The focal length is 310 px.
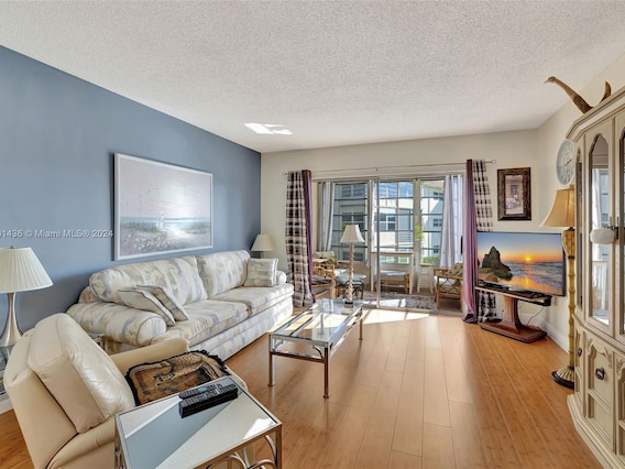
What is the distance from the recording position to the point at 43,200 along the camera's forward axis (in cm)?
250

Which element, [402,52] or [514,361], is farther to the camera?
[514,361]

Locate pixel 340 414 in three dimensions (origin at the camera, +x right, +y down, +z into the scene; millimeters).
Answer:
(197, 1241, 2128)

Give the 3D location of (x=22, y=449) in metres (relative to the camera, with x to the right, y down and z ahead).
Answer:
(-1.68, 1.25, 1.87)

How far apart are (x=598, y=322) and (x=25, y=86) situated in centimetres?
412

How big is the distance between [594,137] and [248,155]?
437cm

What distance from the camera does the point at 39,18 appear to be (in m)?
1.92

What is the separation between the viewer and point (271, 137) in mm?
4379

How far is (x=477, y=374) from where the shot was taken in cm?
264

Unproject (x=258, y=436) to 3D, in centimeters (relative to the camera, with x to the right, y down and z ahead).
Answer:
(-20, 75, 116)

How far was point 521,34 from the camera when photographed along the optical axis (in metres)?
1.93

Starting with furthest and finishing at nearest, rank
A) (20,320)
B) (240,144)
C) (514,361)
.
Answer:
(240,144) > (514,361) > (20,320)

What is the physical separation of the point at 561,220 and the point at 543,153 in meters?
1.60

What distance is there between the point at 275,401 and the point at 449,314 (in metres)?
3.12

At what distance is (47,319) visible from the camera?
157 centimetres

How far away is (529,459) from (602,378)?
61 centimetres

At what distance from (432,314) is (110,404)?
4156 millimetres

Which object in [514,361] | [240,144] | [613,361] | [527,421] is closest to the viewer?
[613,361]

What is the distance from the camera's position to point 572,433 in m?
1.87

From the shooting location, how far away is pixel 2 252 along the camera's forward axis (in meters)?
2.03

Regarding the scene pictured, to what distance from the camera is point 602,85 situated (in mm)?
2426

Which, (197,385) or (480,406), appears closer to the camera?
(197,385)

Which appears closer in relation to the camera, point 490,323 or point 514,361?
point 514,361
